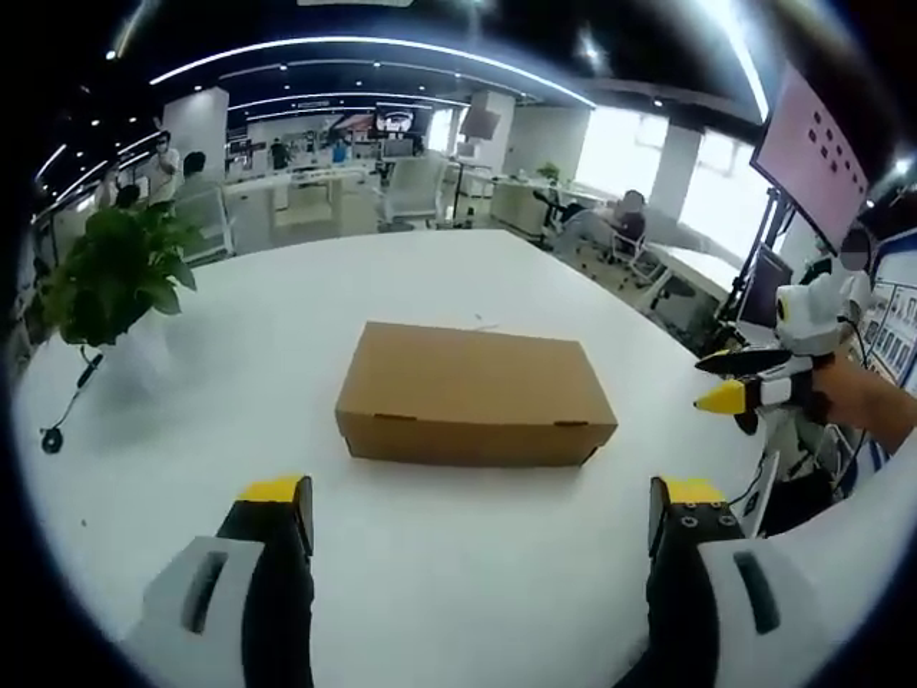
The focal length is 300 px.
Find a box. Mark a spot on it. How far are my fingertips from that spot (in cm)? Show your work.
Where the fingertips would meet: pixel (468, 467), depth ≈ 12.4 cm
Box: pixel (431, 394), depth ≈ 30.6 cm
Forward = object depth - fingertip depth = 30.6 - 12.4 = 18.2 cm
Right of the fingertips ≈ -4.1 cm
Down from the fingertips ≈ -0.5 cm
Straight-line distance = √(forward² + right² + down²) = √(18.2² + (-4.1)² + (-0.5)²) = 18.7 cm
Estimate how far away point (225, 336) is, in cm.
43.3
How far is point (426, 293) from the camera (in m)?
0.657
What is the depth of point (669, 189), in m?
3.845
